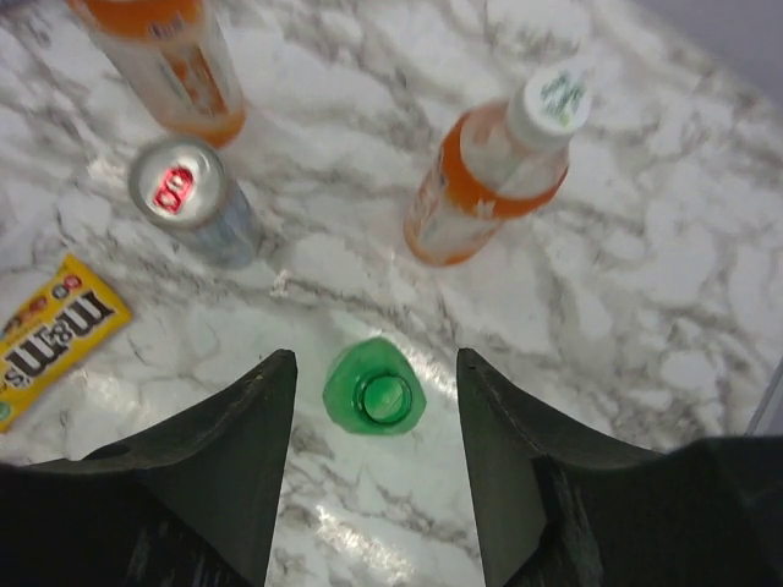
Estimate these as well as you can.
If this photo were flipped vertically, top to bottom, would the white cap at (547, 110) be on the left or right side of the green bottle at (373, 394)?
right
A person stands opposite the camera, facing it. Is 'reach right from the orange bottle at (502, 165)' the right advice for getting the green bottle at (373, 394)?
yes
